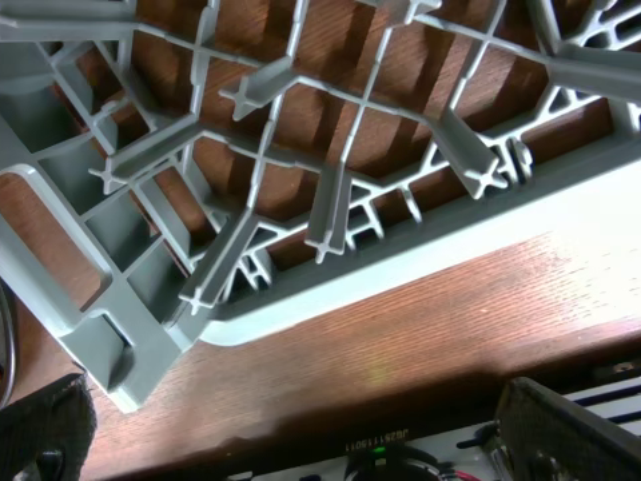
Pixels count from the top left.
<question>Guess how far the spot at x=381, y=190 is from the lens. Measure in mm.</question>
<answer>211</answer>
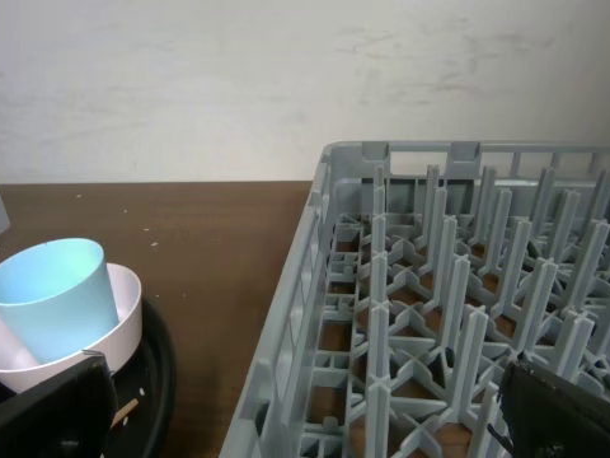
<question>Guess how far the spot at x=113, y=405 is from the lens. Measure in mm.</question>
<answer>97</answer>
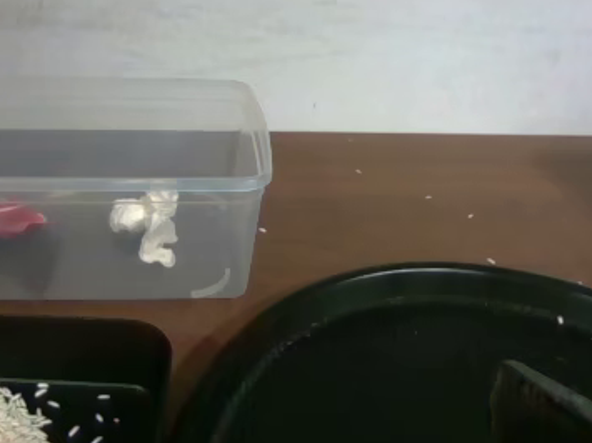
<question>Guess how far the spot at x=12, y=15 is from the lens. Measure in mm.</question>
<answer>514</answer>
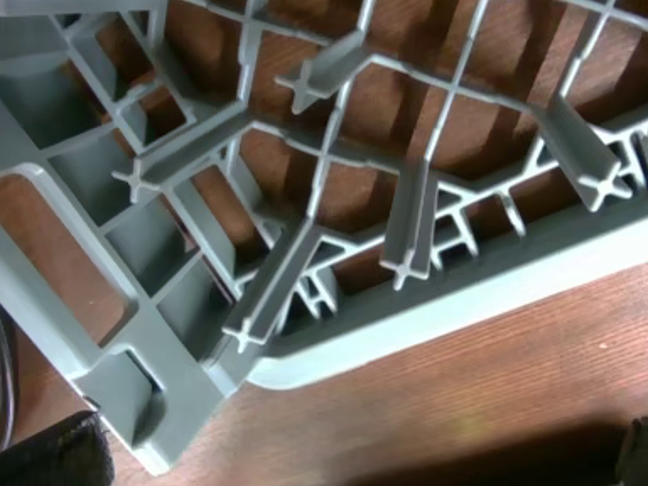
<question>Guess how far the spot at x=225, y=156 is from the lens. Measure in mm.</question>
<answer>231</answer>
